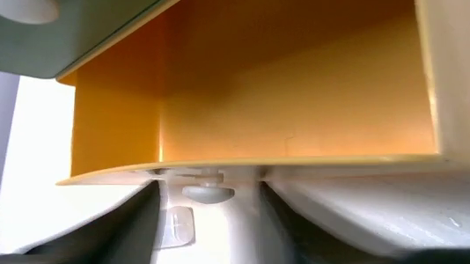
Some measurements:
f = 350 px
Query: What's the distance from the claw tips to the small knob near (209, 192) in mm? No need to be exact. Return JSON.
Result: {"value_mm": 12}
